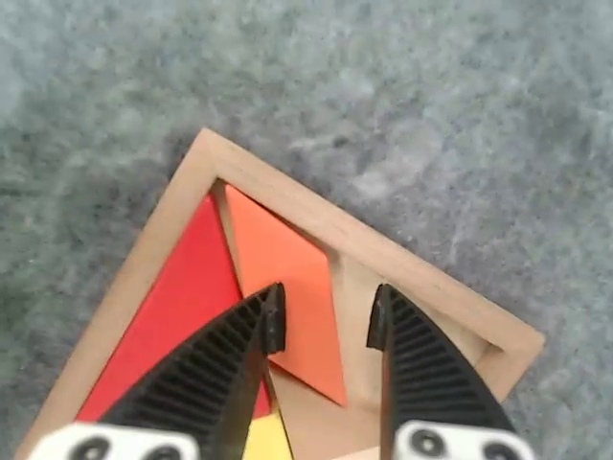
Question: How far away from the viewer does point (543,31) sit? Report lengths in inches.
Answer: 5.2 inches.

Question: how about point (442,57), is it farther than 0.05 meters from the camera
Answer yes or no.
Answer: Yes.

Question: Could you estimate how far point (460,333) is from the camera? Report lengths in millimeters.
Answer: 143 millimeters.

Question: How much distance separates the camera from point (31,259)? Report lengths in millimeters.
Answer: 129 millimeters.

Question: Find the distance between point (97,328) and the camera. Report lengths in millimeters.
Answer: 129 millimeters.

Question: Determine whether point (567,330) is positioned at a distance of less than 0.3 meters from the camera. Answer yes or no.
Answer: Yes.

